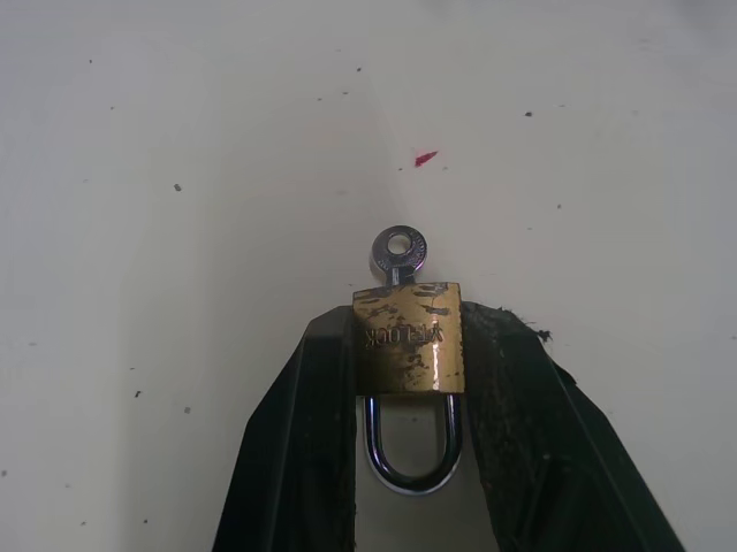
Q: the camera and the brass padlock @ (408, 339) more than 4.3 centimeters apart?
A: yes
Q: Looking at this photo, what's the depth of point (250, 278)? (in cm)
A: about 12.2 centimeters
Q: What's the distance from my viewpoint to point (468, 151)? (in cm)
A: about 13.0 centimeters
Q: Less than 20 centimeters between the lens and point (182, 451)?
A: yes
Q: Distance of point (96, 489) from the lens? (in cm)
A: about 10.7 centimeters
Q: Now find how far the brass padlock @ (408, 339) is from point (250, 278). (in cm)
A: about 5.2 centimeters
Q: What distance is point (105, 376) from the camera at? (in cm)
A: about 11.7 centimeters
